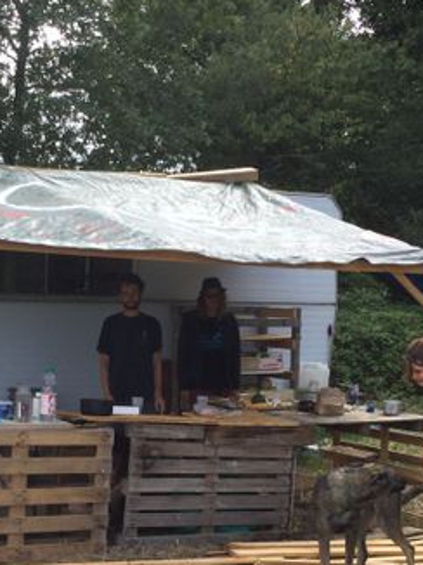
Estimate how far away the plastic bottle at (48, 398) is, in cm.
677.0
